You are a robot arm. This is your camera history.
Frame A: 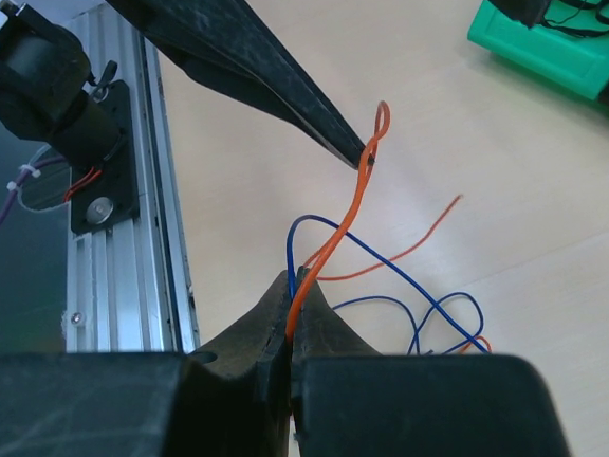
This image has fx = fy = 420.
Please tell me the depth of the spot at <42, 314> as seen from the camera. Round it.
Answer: 39 centimeters
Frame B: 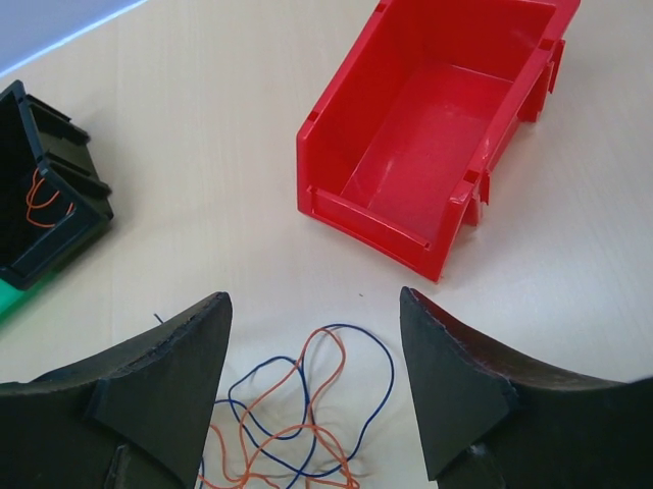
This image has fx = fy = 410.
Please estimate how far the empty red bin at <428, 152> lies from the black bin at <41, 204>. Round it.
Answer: 44 centimeters
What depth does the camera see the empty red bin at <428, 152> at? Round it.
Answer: 32 centimeters
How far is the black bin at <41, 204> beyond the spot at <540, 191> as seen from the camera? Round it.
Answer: 18 centimeters
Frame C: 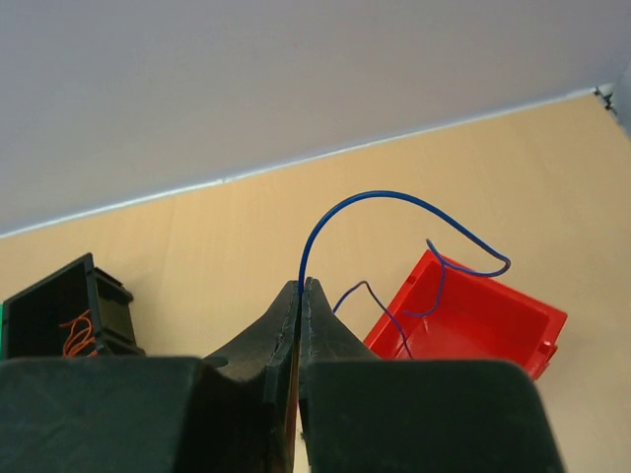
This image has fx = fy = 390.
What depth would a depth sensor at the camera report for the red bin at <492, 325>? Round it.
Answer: 37 centimeters
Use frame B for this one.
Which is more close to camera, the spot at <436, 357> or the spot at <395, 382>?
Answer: the spot at <436, 357>
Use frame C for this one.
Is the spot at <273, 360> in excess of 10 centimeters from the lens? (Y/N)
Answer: N
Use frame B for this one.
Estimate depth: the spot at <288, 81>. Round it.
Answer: 39 centimeters
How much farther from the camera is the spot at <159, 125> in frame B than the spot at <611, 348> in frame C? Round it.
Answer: 9 centimeters
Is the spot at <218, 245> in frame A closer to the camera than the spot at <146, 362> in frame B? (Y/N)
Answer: N
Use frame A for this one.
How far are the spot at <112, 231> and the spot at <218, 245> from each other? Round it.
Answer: 12 centimeters
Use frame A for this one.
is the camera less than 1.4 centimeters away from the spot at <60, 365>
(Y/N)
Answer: N
